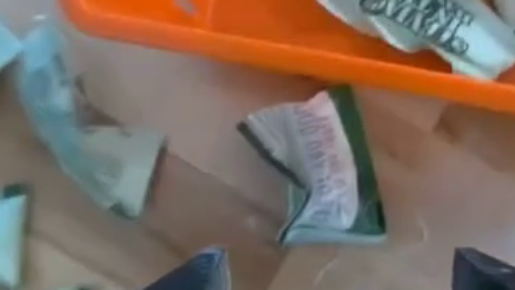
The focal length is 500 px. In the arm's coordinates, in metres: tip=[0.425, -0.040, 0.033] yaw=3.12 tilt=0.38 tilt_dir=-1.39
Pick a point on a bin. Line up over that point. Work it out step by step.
Bin: at (259, 8)
Going straight down, the gripper lands at: (343, 244)
Offset right in the image ≈ -0.025 m
Offset up in the image ≈ 0.069 m
Image right, in the arm's axes = (cos(yaw), sin(yaw)) = (cos(3.12), sin(3.12)) = (-1.000, 0.022)
Image up, in the arm's axes = (-sin(yaw), cos(yaw)) = (-0.022, -1.000)
Move = offset right × image right + offset up × image up = -0.025 × (-1.000, 0.022) + 0.069 × (-0.022, -1.000) = (0.023, -0.070) m
Target = tip + move = (0.425, -0.040) + (0.023, -0.070) = (0.448, -0.110) m
Distance to move = √(0.023² + (-0.070)²) = 0.074 m
Lined up before the move (within 0.02 m)? 0.074 ≥ 0.02, so no
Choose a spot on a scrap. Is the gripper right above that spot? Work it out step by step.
Scrap: at (319, 167)
Going straight down, the gripper lands at: (343, 244)
Offset right in the image ≈ -0.007 m
Offset up in the image ≈ 0.023 m
Image right, in the arm's axes = (cos(yaw), sin(yaw)) = (cos(3.12), sin(3.12)) = (-1.000, 0.022)
Image up, in the arm's axes = (-sin(yaw), cos(yaw)) = (-0.022, -1.000)
Move = offset right × image right + offset up × image up = -0.007 × (-1.000, 0.022) + 0.023 × (-0.022, -1.000) = (0.006, -0.023) m
Target = tip + move = (0.425, -0.040) + (0.006, -0.023) = (0.431, -0.063) m
Distance to move = √(0.006² + (-0.023)²) = 0.024 m
Lined up (within 0.02 m)? 0.024 ≥ 0.02, so no
